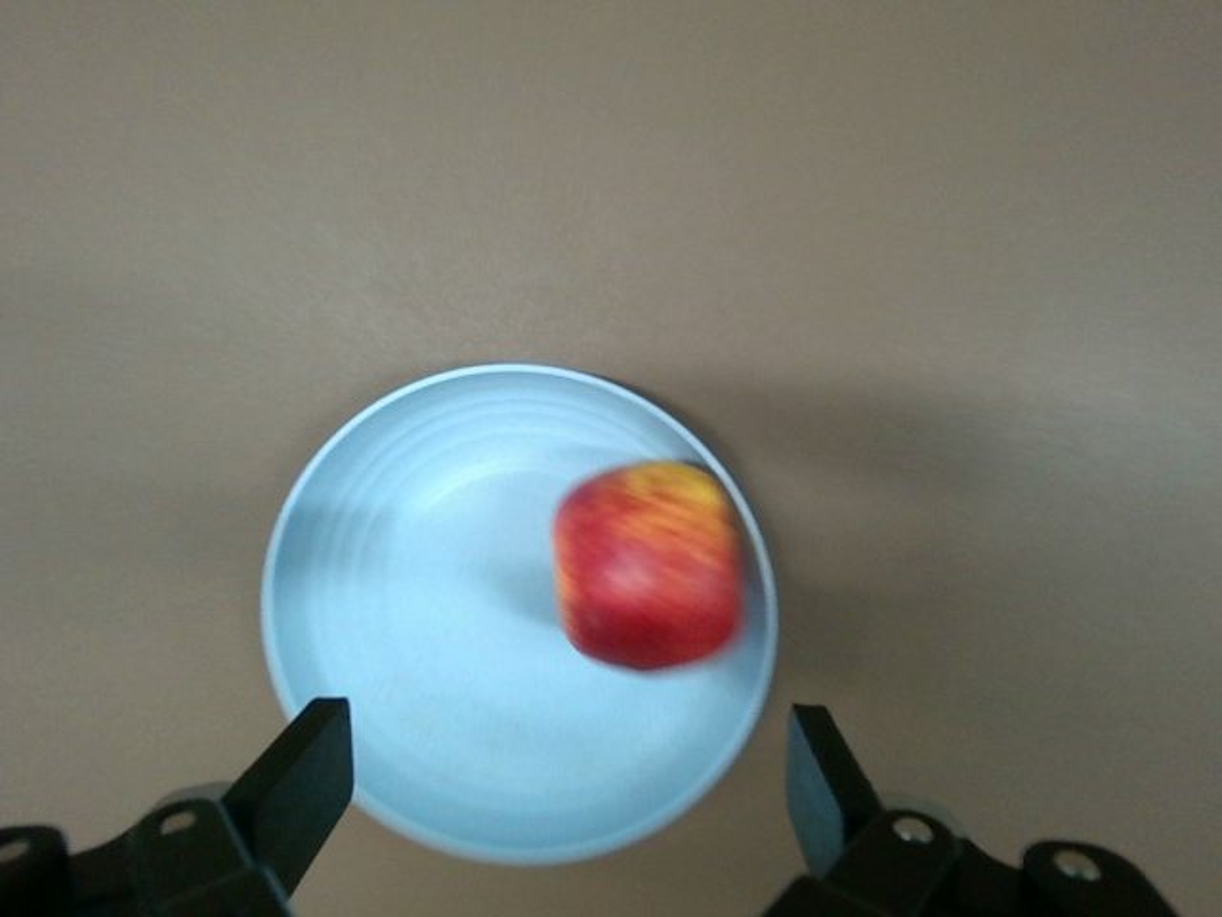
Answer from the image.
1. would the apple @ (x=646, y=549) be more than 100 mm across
No.
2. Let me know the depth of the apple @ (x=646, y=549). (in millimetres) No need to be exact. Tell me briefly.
The depth is 247 mm.
